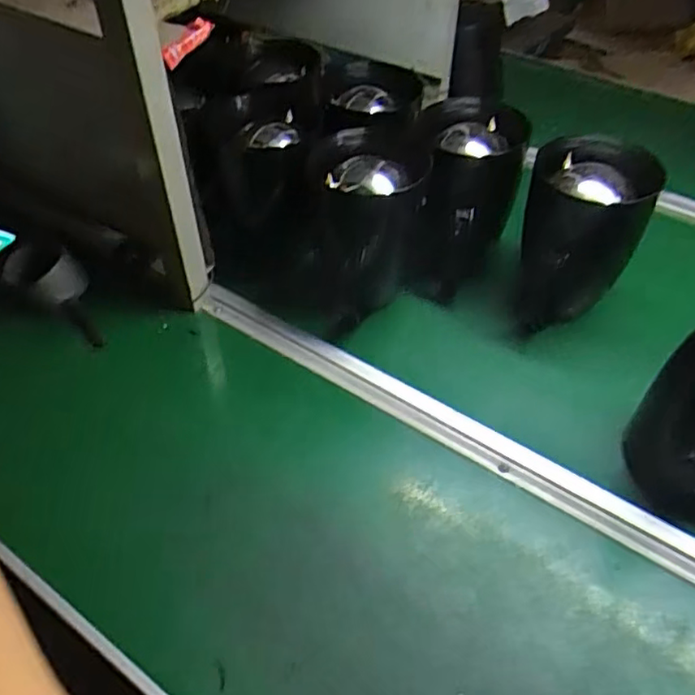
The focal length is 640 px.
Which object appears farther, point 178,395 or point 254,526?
point 178,395

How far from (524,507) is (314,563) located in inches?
7.95

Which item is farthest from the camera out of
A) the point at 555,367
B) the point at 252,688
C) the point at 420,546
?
the point at 555,367

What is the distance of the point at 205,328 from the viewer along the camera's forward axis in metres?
0.78

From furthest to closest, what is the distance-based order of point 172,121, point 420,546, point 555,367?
1. point 555,367
2. point 172,121
3. point 420,546

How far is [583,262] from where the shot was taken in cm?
69.3

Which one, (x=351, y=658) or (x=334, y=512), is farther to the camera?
(x=334, y=512)

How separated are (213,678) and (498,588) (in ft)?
0.81

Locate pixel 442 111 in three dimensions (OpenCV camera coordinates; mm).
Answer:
(113, -282, 768)

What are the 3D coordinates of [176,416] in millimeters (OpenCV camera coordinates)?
(-193, 79, 727)

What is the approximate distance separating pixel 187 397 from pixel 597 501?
1.469 ft

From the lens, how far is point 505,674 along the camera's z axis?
0.51 meters

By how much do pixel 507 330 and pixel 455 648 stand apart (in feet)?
1.23

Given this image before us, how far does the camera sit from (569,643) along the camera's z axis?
0.52 metres

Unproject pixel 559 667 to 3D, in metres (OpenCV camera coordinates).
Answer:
(0.167, 0.253, 0.508)

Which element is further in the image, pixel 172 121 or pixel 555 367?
pixel 555 367

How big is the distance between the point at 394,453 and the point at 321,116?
16.16 inches

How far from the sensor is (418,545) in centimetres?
57.9

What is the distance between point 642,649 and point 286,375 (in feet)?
1.38

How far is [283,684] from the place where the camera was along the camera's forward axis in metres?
0.51

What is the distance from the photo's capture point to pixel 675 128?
110.9 cm

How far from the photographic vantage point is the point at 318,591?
1.819ft

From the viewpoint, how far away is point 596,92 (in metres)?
1.11
